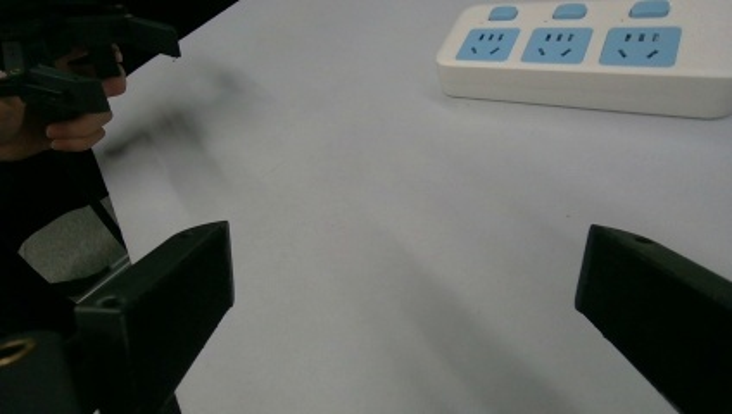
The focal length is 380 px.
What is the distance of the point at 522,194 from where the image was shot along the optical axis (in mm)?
209

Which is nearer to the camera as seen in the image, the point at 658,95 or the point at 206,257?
the point at 206,257

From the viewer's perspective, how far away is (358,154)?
0.884 feet

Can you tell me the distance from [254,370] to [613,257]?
0.18 m

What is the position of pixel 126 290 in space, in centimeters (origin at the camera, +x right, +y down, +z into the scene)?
(-3.9, 1.4, 6.2)

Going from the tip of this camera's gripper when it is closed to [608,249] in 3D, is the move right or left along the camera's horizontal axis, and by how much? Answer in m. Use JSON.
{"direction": "right", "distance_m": 0.046}

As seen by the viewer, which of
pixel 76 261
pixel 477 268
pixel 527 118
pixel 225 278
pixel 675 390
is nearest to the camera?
pixel 675 390

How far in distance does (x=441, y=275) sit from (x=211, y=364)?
0.14 metres

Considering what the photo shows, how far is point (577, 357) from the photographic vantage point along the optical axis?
0.16 meters

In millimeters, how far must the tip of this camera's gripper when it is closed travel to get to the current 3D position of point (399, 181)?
133

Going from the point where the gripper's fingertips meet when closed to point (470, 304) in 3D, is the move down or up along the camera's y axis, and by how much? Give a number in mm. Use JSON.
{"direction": "down", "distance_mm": 42}

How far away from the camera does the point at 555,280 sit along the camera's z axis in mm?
178

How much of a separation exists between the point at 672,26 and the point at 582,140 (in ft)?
0.24

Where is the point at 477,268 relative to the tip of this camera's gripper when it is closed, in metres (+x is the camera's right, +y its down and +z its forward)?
(0.049, 0.025, 0.082)

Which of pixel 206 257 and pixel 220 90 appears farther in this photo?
pixel 220 90

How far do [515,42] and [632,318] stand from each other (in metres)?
0.21

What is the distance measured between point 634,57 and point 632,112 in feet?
0.10

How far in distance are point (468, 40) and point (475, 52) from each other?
16 mm

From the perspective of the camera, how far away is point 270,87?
0.36m

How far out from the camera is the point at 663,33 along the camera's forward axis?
20.3cm

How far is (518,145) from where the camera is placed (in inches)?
8.96

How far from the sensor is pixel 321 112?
31.1cm

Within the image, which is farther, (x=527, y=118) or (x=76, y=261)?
(x=76, y=261)

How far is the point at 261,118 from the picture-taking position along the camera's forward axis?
33.6cm

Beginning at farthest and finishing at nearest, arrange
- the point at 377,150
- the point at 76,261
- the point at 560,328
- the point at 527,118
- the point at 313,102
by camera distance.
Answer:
the point at 76,261 > the point at 313,102 > the point at 377,150 > the point at 527,118 > the point at 560,328

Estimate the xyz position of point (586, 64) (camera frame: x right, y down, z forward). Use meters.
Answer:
(0.124, -0.080, 0.209)

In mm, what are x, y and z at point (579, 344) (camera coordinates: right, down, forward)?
(92, 59, 161)
